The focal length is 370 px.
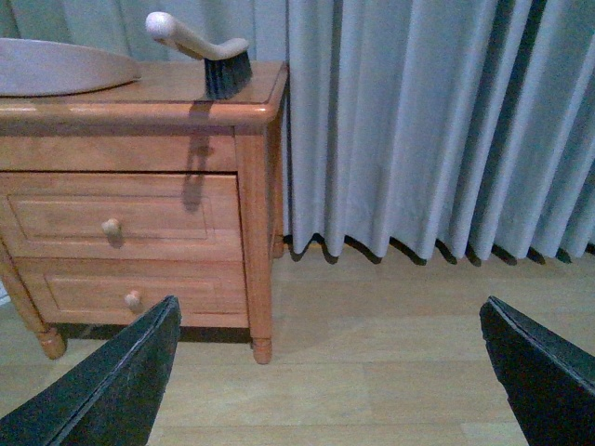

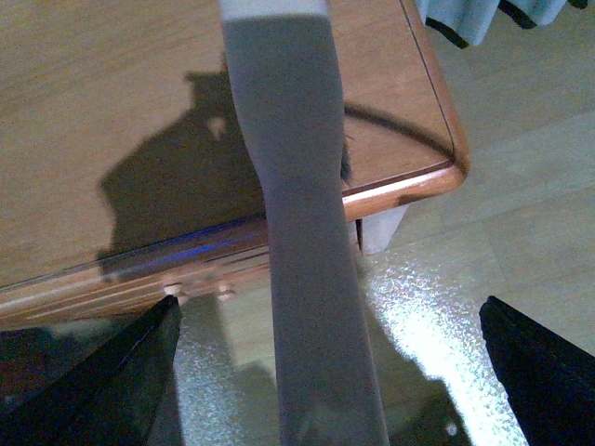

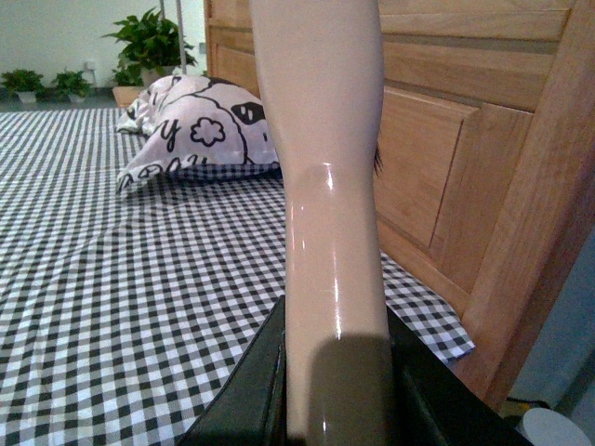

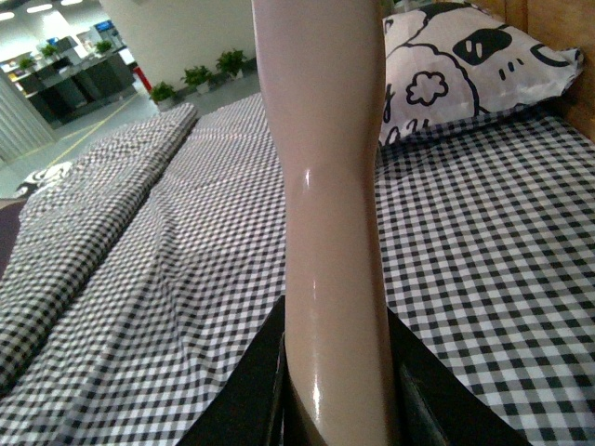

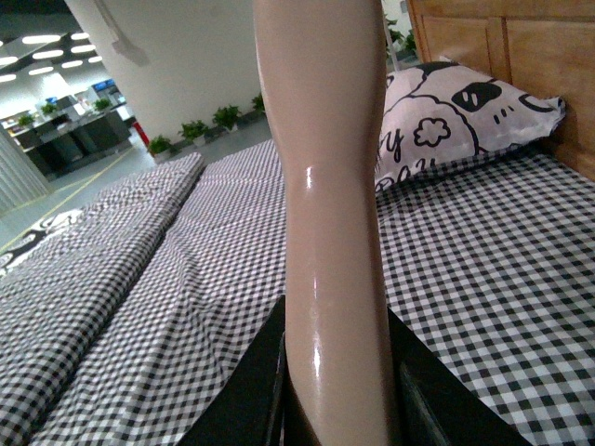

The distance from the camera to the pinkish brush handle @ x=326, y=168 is 9.3 centimeters.
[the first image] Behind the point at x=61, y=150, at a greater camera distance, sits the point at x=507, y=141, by 31.2 centimeters.
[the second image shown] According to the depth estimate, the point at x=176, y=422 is 60.5 centimeters from the camera.
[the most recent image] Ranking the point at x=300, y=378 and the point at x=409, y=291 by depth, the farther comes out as the point at x=409, y=291.
